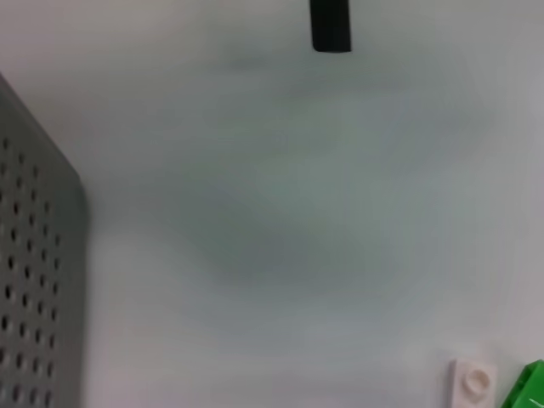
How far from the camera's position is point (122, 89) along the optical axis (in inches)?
11.22

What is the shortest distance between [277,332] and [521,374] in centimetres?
9.8

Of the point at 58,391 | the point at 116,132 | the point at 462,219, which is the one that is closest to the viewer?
the point at 58,391

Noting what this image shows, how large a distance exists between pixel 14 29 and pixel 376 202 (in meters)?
0.238

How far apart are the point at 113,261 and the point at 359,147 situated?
0.130 m

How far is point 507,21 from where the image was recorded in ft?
0.907

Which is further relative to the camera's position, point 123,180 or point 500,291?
point 123,180

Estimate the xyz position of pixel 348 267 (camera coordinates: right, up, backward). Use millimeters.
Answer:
(36, -27, -230)

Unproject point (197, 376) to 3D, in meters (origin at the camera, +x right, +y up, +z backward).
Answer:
(-0.029, -0.071, -0.217)

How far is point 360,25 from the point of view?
28.6 centimetres

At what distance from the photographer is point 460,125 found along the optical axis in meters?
0.254

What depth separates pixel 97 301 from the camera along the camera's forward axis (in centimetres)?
23.5

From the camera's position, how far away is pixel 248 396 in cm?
21.2

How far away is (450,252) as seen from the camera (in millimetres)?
228

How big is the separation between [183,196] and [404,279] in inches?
4.35

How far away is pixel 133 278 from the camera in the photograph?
239 mm

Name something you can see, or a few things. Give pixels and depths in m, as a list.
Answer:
- bin wall (34, 281): 0.188 m
- white block (472, 383): 0.200 m
- green block (531, 387): 0.193 m

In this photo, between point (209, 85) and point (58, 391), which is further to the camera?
point (209, 85)
